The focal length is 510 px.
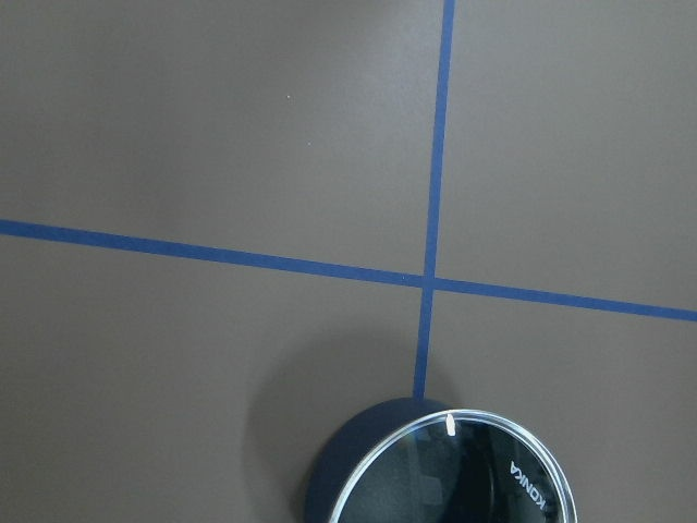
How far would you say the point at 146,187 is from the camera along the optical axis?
35.9 centimetres

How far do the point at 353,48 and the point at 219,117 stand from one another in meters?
0.124

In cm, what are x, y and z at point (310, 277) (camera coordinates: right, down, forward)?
(-2.9, 1.0, 38.7)

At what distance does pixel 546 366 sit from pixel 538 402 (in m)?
0.031

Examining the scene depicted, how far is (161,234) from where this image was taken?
360 mm

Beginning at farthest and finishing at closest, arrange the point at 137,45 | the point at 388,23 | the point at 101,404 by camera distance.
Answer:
the point at 388,23 > the point at 137,45 > the point at 101,404

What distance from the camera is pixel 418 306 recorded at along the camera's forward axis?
0.409 metres

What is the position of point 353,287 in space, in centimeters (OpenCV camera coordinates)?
(0.4, 1.8, 39.5)

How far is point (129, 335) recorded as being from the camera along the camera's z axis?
13.77 inches

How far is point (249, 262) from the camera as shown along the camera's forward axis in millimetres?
375

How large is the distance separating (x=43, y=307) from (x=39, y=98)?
143 mm

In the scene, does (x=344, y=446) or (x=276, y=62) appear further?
(x=276, y=62)

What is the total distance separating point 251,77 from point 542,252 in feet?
0.930

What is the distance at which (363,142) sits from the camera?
0.405m

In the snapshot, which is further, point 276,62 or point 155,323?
point 276,62

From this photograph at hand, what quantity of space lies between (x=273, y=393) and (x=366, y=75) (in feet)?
0.856

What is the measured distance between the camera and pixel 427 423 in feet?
1.012

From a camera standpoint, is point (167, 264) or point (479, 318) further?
point (479, 318)

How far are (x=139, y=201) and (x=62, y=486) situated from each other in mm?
197

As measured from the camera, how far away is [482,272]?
0.426 m

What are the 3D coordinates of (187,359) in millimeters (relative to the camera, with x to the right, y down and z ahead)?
(-114, 68, 359)

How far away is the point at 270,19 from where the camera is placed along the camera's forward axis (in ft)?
1.289

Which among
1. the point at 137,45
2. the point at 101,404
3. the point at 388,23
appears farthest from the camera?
the point at 388,23
